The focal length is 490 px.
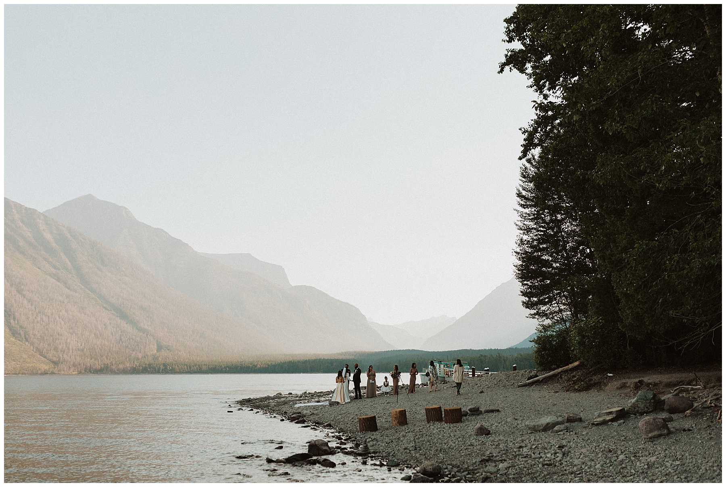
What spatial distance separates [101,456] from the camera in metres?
20.2

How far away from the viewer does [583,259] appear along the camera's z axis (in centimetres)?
3344

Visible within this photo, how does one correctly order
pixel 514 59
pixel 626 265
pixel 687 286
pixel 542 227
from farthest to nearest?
1. pixel 542 227
2. pixel 514 59
3. pixel 626 265
4. pixel 687 286

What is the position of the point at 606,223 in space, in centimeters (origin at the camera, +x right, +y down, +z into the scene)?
(953, -77, 1925)

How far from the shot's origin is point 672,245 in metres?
14.4

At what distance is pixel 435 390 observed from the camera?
114 ft

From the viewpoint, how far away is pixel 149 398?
67625mm

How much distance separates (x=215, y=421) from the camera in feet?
110

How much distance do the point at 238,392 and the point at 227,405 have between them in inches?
1173

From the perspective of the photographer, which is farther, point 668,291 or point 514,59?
point 514,59

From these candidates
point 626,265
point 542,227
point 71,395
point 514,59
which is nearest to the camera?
point 626,265

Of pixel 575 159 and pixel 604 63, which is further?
pixel 575 159

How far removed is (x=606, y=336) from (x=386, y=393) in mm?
17964

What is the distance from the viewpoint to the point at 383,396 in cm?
3656

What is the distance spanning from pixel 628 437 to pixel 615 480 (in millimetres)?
3299

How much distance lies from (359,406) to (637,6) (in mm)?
25005

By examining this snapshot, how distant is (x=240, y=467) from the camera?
16359 millimetres

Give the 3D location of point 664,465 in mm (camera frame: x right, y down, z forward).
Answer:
(6874, 5057, 11227)

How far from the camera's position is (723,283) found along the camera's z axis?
1210cm

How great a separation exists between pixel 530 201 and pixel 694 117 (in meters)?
24.2

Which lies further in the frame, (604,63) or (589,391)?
(589,391)

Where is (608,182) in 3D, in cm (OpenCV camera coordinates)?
(879, -217, 1766)

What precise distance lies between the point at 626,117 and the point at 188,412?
38811mm
